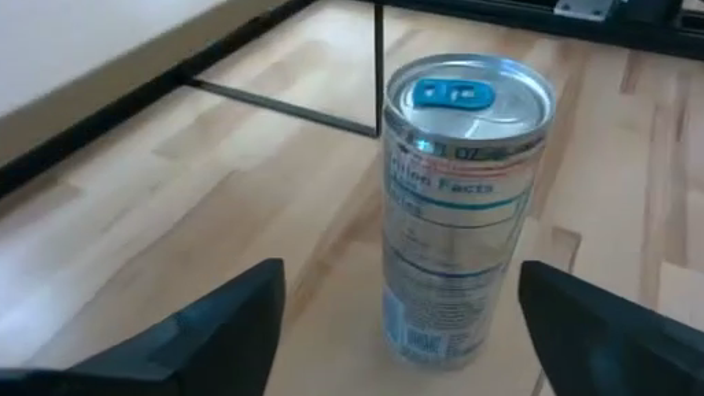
Give me the depth of the can seen at (x=461, y=211).
(A) 14.1 centimetres
(B) 7.4 centimetres
(C) 51.4 centimetres
(D) 26.9 centimetres
A
I'm trying to figure out if pixel (x=449, y=11) or pixel (x=662, y=210) is closer to the camera. Which?
(A) pixel (x=662, y=210)
(B) pixel (x=449, y=11)
A
Which is closer to where the photo was taken from, pixel (x=497, y=366) or pixel (x=356, y=236)?
(A) pixel (x=497, y=366)
(B) pixel (x=356, y=236)
A
How far does the camera sit from pixel (x=637, y=350)?
(A) 6.5 centimetres
(B) 10.9 centimetres
A
what is distance of pixel (x=567, y=211) to the camera
(A) 28.1 centimetres
(B) 43.7 centimetres
A
If you stretched a string from the can seen at (x=461, y=211) straight to pixel (x=567, y=211), how long would it be?
(A) 7.4 centimetres
(B) 17.4 centimetres
(C) 11.3 centimetres
B
please estimate depth for pixel (x=404, y=92)
(A) 23.8 centimetres
(B) 14.3 centimetres
(C) 8.6 centimetres
(D) 5.2 centimetres
B
